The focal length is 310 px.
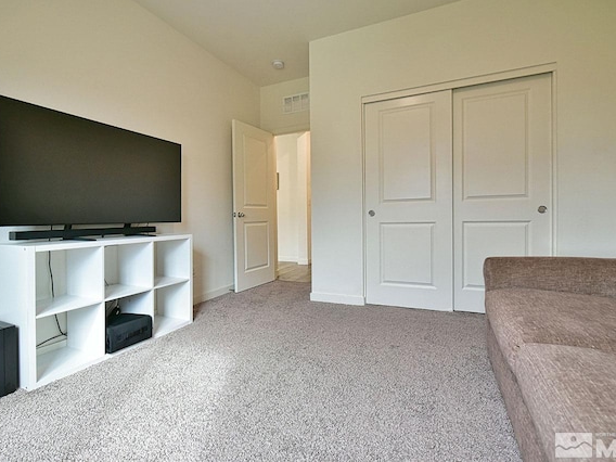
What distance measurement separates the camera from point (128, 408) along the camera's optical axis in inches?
50.6

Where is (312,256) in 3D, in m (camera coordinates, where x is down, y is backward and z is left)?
(0.25, -3.01, -0.05)

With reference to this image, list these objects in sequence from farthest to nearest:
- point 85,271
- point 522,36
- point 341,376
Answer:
point 522,36, point 85,271, point 341,376

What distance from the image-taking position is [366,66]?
2747 millimetres

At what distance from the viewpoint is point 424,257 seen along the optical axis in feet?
8.60

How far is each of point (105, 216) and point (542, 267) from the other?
2.48 m

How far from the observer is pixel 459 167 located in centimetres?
250

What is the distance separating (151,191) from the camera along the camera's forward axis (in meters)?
2.27

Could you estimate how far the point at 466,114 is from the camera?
8.14 feet

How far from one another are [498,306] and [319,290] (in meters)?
1.88

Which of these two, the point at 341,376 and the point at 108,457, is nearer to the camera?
the point at 108,457

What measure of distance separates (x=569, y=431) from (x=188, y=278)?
231 centimetres

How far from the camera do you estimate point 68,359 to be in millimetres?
1701

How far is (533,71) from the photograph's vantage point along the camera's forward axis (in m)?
2.22

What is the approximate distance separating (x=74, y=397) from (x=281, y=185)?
4961 mm

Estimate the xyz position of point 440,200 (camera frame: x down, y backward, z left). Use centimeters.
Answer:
(-26, -254, -112)

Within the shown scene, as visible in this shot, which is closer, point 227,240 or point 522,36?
point 522,36

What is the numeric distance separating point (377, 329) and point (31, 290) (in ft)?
6.42

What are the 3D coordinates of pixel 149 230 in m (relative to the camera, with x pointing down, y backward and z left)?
(0.00, -2.27, 1.16)

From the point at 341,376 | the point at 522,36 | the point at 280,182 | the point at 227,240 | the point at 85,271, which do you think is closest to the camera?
the point at 341,376

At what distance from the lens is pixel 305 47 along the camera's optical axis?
3.06 meters

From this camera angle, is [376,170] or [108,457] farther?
[376,170]

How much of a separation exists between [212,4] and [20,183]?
192 cm
